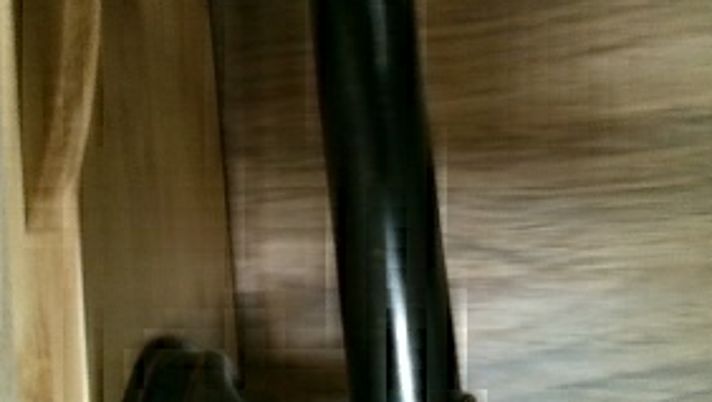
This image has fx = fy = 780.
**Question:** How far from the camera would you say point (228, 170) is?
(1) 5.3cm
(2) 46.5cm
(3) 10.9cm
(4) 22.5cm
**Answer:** (4)

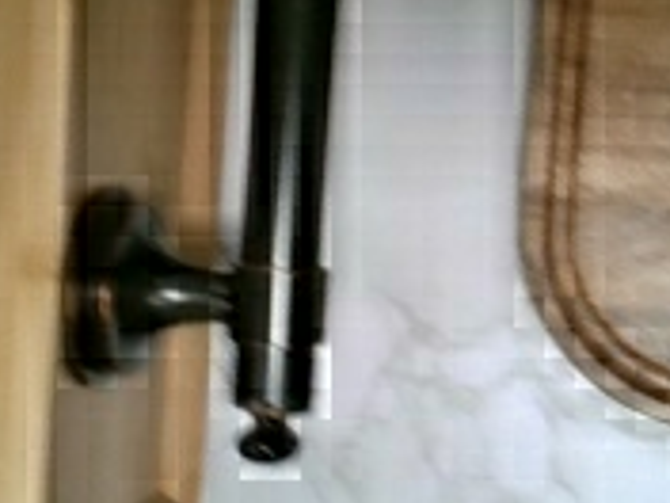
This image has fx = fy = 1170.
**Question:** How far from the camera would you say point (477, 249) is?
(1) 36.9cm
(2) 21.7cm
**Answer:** (1)

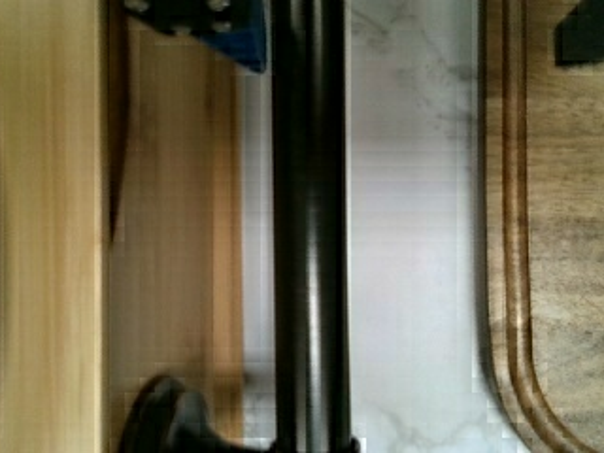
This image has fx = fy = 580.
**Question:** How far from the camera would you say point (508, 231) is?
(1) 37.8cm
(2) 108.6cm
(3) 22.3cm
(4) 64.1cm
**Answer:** (3)

